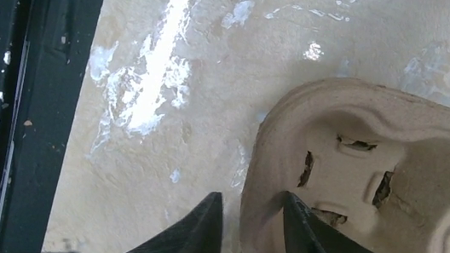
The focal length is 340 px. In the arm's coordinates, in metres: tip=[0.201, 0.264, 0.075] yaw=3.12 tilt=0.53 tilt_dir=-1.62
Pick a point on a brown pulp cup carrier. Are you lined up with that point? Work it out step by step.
Brown pulp cup carrier: pixel (391, 166)
Going straight down, the gripper lands at: (252, 198)
Offset right in the picture ≈ 0.075 m
Offset up in the picture ≈ 0.003 m
Picture right, in the arm's axes = (cos(yaw), sin(yaw)) = (cos(3.12), sin(3.12)) = (-1.000, 0.022)
Picture up, in the arm's axes = (-sin(yaw), cos(yaw)) = (-0.022, -1.000)
Move = offset right × picture right + offset up × picture up = 0.075 × (-1.000, 0.022) + 0.003 × (-0.022, -1.000) = (-0.075, -0.001) m
Target = tip + move = (0.201, 0.264) + (-0.075, -0.001) = (0.126, 0.263) m
Length of the move = √((-0.075)² + (-0.001)²) = 0.075 m
Lined up (within 0.02 m)? 0.075 ≥ 0.02, so no
